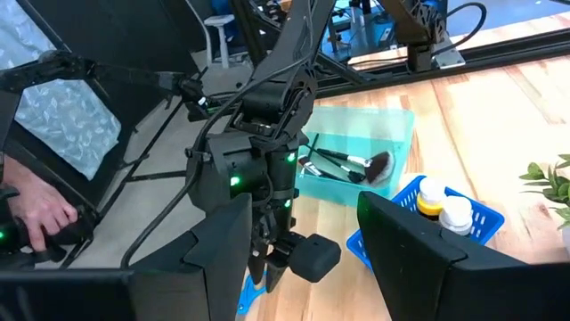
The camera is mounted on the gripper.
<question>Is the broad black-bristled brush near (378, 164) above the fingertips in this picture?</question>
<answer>Yes</answer>
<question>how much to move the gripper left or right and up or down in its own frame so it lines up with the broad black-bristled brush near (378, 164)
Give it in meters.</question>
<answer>Right 0.157 metres; down 0.134 metres</answer>
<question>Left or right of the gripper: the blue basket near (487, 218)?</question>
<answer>Right</answer>
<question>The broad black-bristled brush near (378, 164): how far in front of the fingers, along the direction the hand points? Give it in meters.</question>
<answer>0.379 metres</answer>
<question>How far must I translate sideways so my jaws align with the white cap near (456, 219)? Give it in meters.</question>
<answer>Right 0.175 metres</answer>
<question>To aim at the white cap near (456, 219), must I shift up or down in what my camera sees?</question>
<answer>Down</answer>
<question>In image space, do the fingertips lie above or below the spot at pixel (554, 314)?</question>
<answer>Above</answer>
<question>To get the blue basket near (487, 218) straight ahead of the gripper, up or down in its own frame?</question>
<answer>Down</answer>
